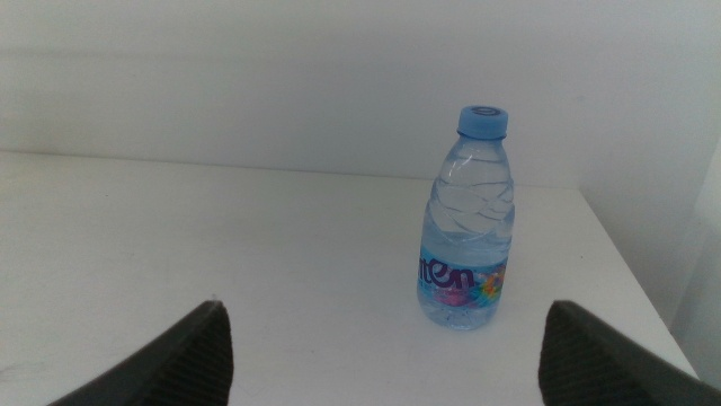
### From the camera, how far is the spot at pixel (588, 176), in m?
0.628 metres

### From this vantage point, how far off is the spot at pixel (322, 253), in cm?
48.4 centimetres

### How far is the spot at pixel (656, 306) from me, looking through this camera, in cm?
68.7 centimetres

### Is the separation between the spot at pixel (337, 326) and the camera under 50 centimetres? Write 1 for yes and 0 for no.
1

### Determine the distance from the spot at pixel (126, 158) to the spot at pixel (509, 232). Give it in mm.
535 millimetres

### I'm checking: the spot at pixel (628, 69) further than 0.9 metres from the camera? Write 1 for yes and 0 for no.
0

